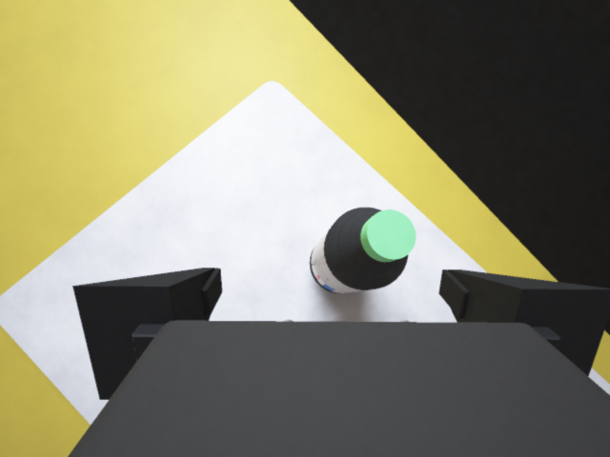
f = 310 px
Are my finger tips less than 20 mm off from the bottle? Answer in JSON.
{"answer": false}
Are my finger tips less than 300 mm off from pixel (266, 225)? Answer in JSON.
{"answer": true}
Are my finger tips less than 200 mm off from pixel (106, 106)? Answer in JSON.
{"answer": false}
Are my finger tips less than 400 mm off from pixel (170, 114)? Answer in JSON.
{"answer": true}
